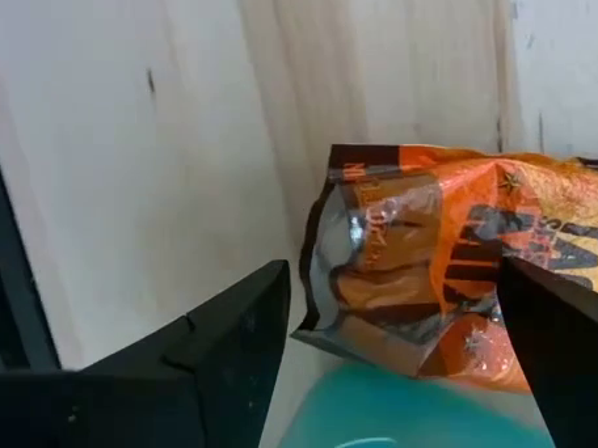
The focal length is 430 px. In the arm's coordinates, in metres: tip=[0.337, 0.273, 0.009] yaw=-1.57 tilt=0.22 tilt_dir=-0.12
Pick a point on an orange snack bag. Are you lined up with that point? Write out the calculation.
Orange snack bag: at (493, 258)
Spot straight below the gripper: (404, 282)
Offset right in the picture ≈ 0.024 m
Offset up in the picture ≈ 0.006 m
Picture right, in the arm's axes = (cos(yaw), sin(yaw)) = (cos(-1.57), sin(-1.57)) = (0.001, -1.000)
Picture up, in the arm's axes = (-sin(yaw), cos(yaw)) = (1.000, 0.001)
Move = offset right × picture right + offset up × picture up = 0.024 × (0.001, -1.000) + 0.006 × (1.000, 0.001) = (0.006, -0.024) m
Target = tip + move = (0.337, 0.273) + (0.006, -0.024) = (0.343, 0.249) m
Distance to move = √(0.006² + (-0.024)²) = 0.025 m
Lined up (within 0.02 m)? 0.025 ≥ 0.02, so no
